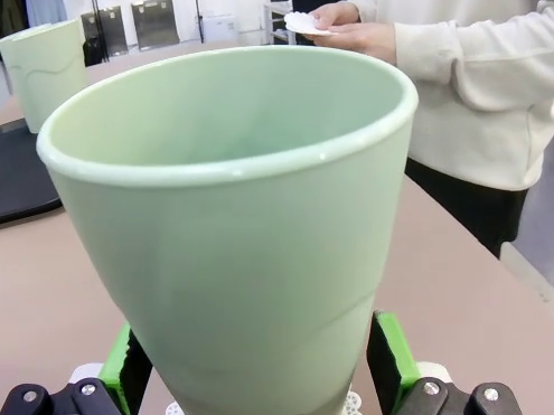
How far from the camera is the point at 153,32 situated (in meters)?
3.73

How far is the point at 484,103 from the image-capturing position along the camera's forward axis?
443 millimetres

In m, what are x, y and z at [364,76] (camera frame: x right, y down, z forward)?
(0.023, -0.034, 0.102)

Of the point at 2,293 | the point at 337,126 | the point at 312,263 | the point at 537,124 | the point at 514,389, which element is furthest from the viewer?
the point at 537,124

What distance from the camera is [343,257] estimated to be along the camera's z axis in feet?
0.23

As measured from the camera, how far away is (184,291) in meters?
0.07

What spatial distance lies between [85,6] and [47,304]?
4046 millimetres

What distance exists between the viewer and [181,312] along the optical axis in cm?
7.1

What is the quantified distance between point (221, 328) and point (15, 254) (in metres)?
0.31

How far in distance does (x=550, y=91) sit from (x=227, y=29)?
3.95 metres

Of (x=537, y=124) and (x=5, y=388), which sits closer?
(x=5, y=388)

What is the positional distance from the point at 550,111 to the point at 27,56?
2.214 feet

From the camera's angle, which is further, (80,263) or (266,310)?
(80,263)

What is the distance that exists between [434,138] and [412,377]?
488 mm

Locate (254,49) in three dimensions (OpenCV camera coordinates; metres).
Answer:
(-0.007, -0.050, 0.123)

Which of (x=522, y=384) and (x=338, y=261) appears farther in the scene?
(x=522, y=384)

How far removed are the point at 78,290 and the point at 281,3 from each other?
3.38 meters

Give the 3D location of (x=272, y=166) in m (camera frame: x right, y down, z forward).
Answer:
(-0.001, -0.006, 0.057)

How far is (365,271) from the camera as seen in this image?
0.08 meters

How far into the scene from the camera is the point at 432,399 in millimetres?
88

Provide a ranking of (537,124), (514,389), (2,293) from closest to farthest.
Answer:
(514,389) < (2,293) < (537,124)

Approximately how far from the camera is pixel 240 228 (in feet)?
0.20

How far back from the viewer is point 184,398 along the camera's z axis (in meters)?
0.10
